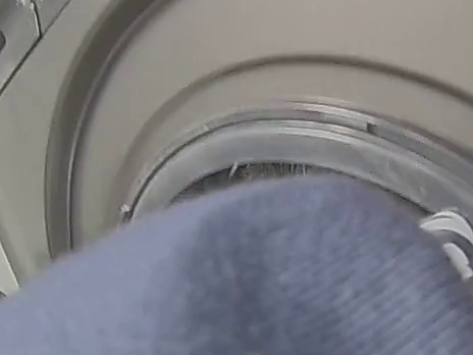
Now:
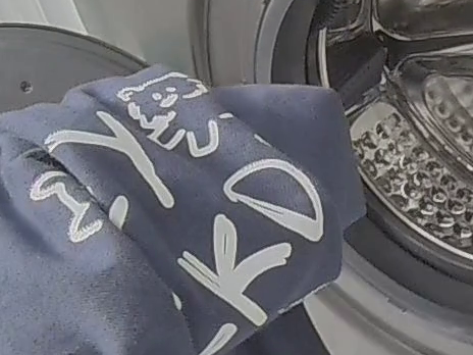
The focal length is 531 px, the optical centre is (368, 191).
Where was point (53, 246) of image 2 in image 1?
moved
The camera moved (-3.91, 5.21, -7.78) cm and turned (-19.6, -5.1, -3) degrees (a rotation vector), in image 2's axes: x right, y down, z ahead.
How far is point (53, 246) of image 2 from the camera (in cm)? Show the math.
Same point in image 1: it moved, so can't triangulate
Estimated depth ≈ 13.2 cm
